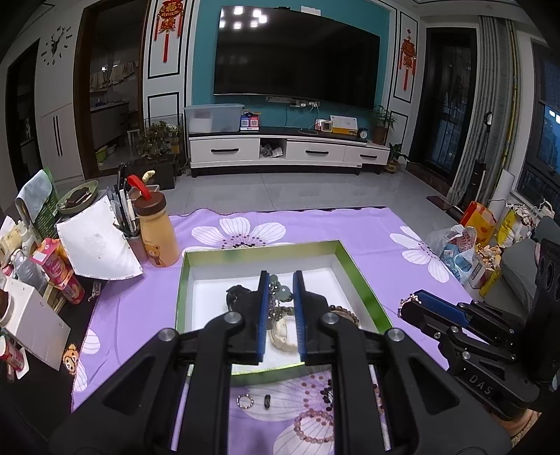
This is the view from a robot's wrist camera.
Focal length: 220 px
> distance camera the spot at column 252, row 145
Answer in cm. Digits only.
174.6
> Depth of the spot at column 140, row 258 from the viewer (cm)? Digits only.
37.6
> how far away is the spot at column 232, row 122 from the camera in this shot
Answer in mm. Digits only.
1636
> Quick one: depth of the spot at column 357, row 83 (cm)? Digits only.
181.5
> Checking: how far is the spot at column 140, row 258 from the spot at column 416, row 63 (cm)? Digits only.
319.8
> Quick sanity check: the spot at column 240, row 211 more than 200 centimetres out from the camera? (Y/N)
N
